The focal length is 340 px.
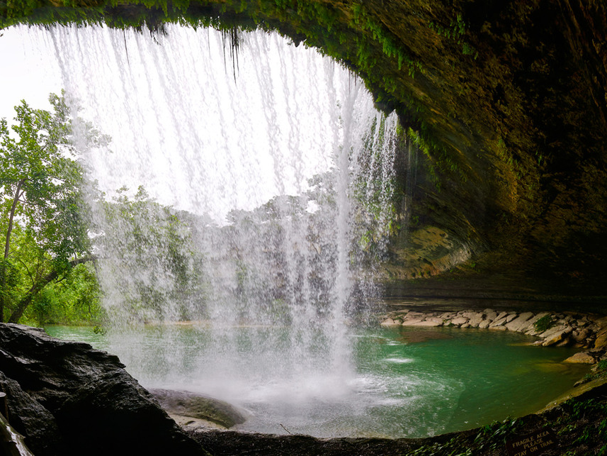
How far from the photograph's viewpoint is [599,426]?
317 centimetres

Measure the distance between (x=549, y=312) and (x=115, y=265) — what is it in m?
15.4

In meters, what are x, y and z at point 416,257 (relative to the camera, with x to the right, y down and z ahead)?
(4.34, 1.15, 13.37)

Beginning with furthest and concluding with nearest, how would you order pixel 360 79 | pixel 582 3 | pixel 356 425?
pixel 360 79 → pixel 356 425 → pixel 582 3

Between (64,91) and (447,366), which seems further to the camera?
(64,91)

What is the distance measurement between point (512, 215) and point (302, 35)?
17.6 ft

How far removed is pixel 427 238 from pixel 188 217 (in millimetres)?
9164

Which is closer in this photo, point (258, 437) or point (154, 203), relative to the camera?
point (258, 437)

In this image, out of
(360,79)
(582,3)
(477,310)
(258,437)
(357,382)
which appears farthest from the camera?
(477,310)

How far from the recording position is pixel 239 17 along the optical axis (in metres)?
5.59

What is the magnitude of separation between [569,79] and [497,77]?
0.68 meters

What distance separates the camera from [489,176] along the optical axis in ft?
20.5

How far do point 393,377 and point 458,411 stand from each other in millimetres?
2376

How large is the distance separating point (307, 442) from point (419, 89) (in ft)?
16.9

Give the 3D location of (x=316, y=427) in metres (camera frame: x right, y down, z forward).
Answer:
(0.19, 2.98, 5.14)

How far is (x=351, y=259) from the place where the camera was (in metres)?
16.2

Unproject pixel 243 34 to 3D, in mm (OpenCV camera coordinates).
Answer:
(-1024, -3279, 5837)

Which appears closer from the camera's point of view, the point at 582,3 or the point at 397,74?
the point at 582,3

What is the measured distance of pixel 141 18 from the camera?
5744 millimetres

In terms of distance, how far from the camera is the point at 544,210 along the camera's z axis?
628cm

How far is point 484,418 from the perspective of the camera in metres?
5.15

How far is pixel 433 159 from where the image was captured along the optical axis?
7.43 meters

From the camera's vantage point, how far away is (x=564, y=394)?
5.18 metres
